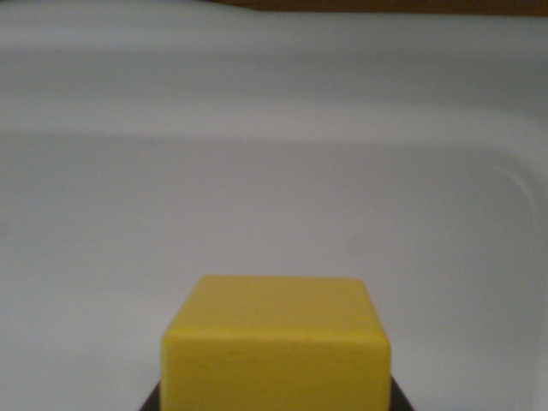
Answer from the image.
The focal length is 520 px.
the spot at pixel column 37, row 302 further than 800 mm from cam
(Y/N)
N
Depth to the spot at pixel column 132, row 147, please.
346 mm or so.
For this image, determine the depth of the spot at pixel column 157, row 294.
It's roughly 360 mm from the lens.
